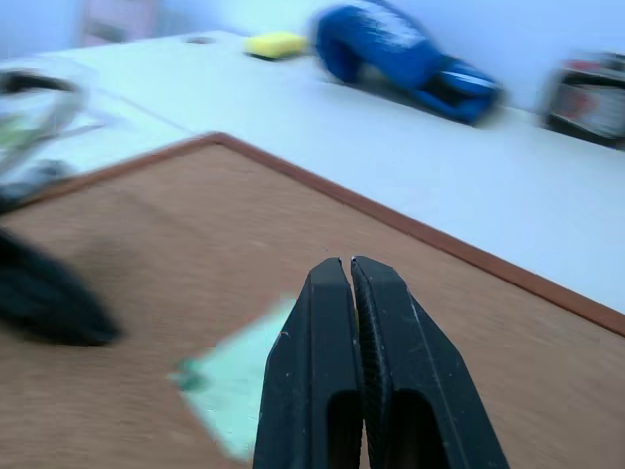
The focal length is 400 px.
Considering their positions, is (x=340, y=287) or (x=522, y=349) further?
(x=522, y=349)

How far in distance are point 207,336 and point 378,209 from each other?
161 millimetres

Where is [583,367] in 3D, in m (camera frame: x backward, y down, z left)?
(-0.197, 0.067, -0.136)

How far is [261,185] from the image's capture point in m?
0.319

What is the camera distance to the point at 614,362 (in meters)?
0.201

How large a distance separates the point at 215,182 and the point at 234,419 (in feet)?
0.659

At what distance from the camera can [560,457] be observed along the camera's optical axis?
16.1 cm

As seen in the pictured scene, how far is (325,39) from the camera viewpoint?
1.732 feet

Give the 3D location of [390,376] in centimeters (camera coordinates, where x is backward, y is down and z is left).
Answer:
(-6.1, 2.2, -1.2)

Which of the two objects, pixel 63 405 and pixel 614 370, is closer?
pixel 63 405

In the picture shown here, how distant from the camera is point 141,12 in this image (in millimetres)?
825

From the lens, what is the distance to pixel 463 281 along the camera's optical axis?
0.243 m

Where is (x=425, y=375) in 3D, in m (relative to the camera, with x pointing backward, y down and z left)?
(-0.062, 0.022, -0.018)

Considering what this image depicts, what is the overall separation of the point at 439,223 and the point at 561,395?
0.477ft

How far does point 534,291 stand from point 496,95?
0.325 m

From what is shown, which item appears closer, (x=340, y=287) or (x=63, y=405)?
(x=340, y=287)

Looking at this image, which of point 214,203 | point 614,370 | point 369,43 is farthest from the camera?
point 369,43

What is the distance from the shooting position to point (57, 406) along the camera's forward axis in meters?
0.163

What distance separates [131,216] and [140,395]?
0.142 metres

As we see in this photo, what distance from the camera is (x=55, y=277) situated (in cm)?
19.0

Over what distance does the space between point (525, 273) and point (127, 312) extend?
0.779 ft

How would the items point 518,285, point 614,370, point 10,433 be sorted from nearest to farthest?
point 10,433 → point 614,370 → point 518,285

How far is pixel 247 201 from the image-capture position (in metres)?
0.299
